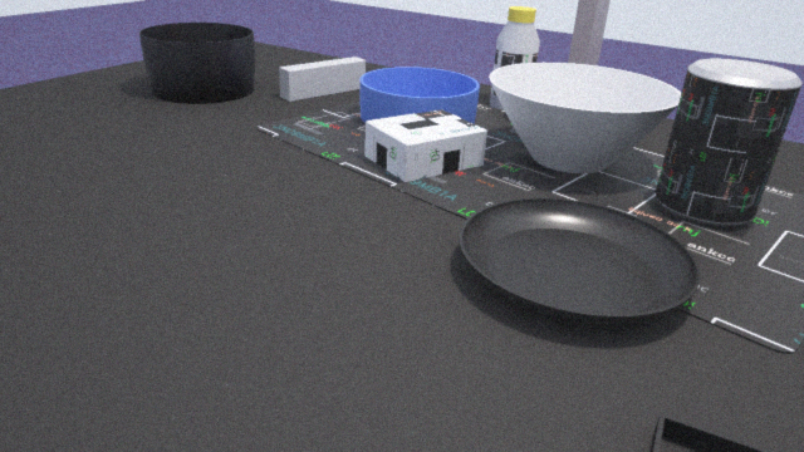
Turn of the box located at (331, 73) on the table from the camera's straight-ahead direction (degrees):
48
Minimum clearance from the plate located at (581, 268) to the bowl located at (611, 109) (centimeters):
7.0
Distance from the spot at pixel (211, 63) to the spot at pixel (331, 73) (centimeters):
13.6
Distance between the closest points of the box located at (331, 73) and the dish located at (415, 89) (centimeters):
6.3
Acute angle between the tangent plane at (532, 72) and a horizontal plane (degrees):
61
